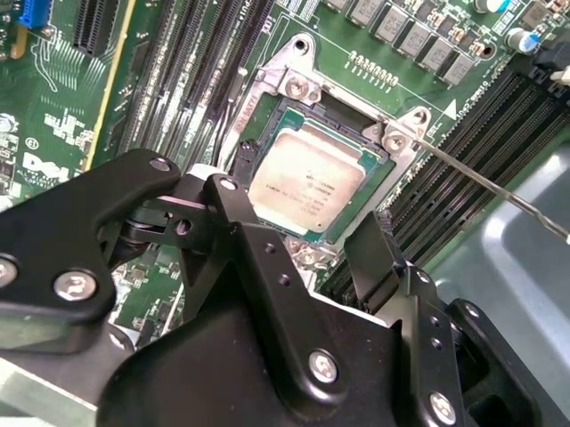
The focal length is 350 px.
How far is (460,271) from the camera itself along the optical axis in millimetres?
176

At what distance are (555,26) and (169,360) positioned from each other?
16.3cm

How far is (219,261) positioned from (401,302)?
0.181ft

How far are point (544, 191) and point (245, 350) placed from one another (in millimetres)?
157

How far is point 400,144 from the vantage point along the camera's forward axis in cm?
14.3

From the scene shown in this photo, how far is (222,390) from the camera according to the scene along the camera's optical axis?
0.06 metres

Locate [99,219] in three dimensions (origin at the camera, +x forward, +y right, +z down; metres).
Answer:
(0.075, -0.040, 0.002)

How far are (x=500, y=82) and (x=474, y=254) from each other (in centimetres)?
8.1

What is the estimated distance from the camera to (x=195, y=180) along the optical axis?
0.12m

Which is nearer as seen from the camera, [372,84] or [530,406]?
[530,406]

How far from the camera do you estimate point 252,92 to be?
137 millimetres

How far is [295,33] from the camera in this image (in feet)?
0.41

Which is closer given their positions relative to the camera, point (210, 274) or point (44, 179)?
point (210, 274)

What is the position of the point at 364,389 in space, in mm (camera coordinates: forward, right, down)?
(71, 16, 36)

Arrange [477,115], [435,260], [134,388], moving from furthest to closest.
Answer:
[435,260], [477,115], [134,388]

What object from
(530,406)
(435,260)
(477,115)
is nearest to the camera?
(530,406)

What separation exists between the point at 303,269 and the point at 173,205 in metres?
0.10

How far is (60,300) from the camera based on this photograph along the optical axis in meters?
0.06

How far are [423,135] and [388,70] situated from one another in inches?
1.26

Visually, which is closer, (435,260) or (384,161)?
(384,161)

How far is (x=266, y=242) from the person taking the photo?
8.8 centimetres

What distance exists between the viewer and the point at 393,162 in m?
0.16

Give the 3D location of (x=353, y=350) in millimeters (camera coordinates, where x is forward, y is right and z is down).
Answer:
(79, 16, 32)
